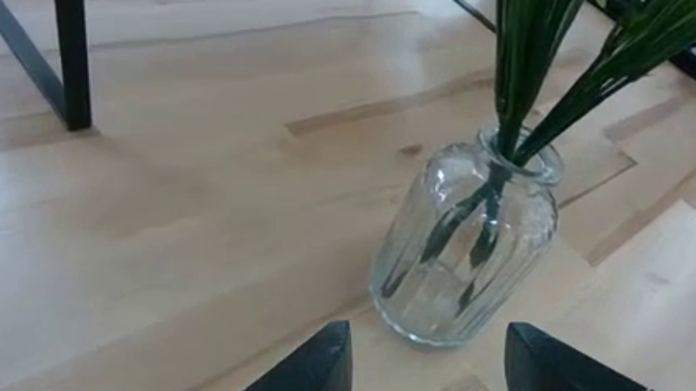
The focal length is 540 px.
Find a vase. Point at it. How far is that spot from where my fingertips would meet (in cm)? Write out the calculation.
Where the fingertips would meet: pixel (431, 346), depth ≈ 11.0 cm
Vase: pixel (474, 225), depth ≈ 19.9 cm
Ahead = object depth - fingertip depth = 19.9 - 11.0 = 8.9 cm
Right of the fingertips ≈ 2.4 cm
Down from the fingertips ≈ -2.9 cm
Distance = sqrt(ahead^2 + right^2 + down^2) = sqrt(8.9^2 + 2.4^2 + (-2.9)^2) = 9.7 cm
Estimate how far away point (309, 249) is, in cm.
25.9
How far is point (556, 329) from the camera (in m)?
0.28
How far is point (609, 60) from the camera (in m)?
0.18
